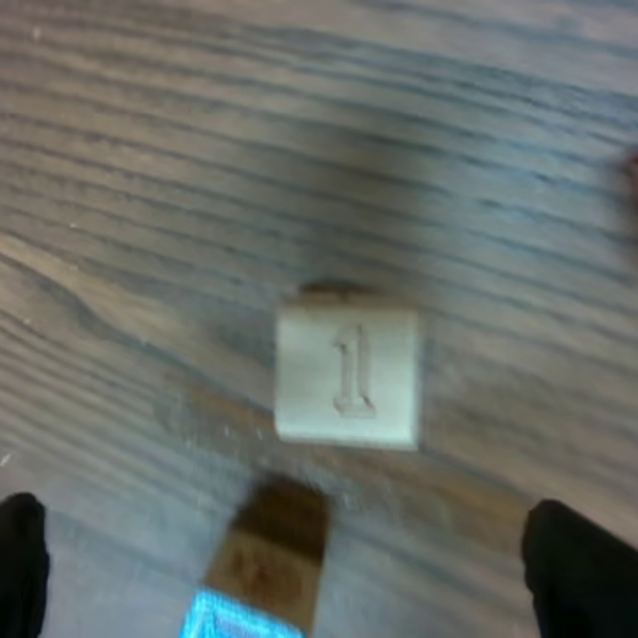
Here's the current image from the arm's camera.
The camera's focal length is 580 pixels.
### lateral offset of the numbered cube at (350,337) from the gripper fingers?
right 0.010 m

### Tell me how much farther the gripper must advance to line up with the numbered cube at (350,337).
0.036 m

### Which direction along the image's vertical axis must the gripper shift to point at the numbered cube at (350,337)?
up

